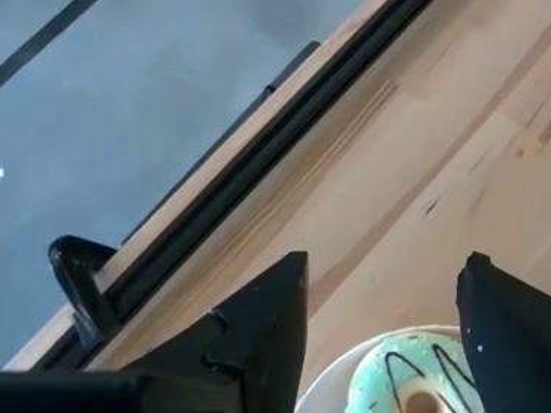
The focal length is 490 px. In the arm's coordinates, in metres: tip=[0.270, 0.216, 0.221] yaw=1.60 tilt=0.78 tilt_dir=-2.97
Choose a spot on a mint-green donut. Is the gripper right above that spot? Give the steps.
Mint-green donut: at (417, 403)
Spot straight below the gripper: (411, 356)
Gap right in the image ≈ 0.002 m
Gap up in the image ≈ -0.025 m
Image right, in the arm's axes = (cos(yaw), sin(yaw)) = (cos(1.60), sin(1.60)) = (-0.029, 1.000)
Image up, in the arm's axes = (-sin(yaw), cos(yaw)) = (-1.000, -0.029)
Move = gap right · image right + gap up · image up = 0.002 · (-0.029, 1.000) + (-0.025) · (-1.000, -0.029) = (0.025, 0.003) m
New position = tip + move = (0.270, 0.216) + (0.025, 0.003) = (0.295, 0.219) m
Distance to move = √(0.025² + 0.003²) = 0.025 m
Lined up (within 0.02 m)? 0.025 ≥ 0.02, so no
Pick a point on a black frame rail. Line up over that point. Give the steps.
Black frame rail: at (312, 117)
Spot straight below the gripper: (411, 356)
Gap right in the image ≈ -0.065 m
Gap up in the image ≈ 0.179 m
Image right, in the arm's axes = (cos(yaw), sin(yaw)) = (cos(1.60), sin(1.60)) = (-0.029, 1.000)
Image up, in the arm's axes = (-sin(yaw), cos(yaw)) = (-1.000, -0.029)
Move = gap right · image right + gap up · image up = -0.065 · (-0.029, 1.000) + 0.179 · (-1.000, -0.029) = (-0.177, -0.070) m
New position = tip + move = (0.270, 0.216) + (-0.177, -0.070) = (0.093, 0.146) m
Distance to move = √((-0.177)² + (-0.070)²) = 0.190 m
Lined up before moving (within 0.02 m)? 0.190 ≥ 0.02, so no
